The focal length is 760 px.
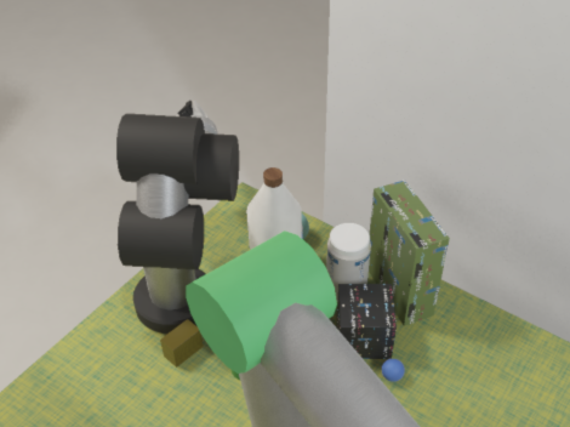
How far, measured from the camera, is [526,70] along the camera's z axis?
4.780ft

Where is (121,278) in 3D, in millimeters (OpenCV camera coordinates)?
(-500, 202, 2380)

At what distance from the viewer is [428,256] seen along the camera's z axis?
4.054 feet

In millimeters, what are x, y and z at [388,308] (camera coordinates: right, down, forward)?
(175, 161, 1263)

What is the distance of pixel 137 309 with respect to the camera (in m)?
1.348

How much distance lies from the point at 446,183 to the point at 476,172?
9.1 centimetres

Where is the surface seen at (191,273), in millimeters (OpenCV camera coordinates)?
(-161, 104, 1318)

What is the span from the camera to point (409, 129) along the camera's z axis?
1.728 meters

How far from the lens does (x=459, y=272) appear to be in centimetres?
190.0

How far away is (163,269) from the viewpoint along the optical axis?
127.1cm

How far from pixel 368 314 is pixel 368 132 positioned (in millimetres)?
670

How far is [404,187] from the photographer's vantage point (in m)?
1.314

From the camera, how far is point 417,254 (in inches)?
48.00

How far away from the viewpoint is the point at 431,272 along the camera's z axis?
126.9cm
